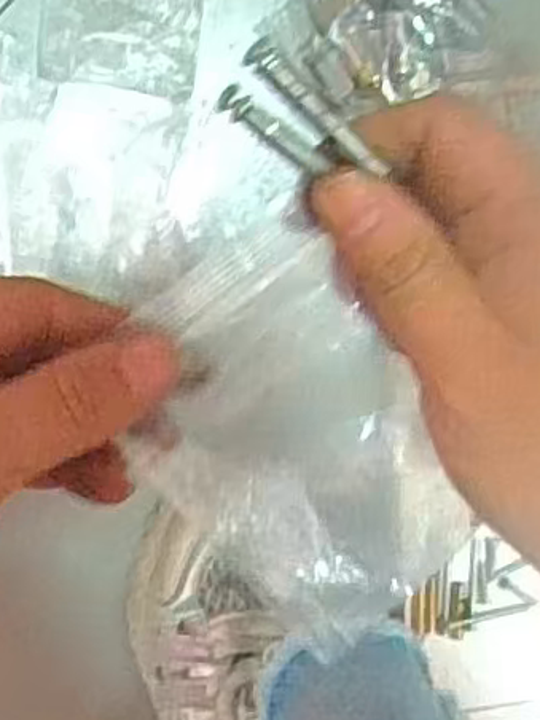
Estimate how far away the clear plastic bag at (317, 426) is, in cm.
22.3
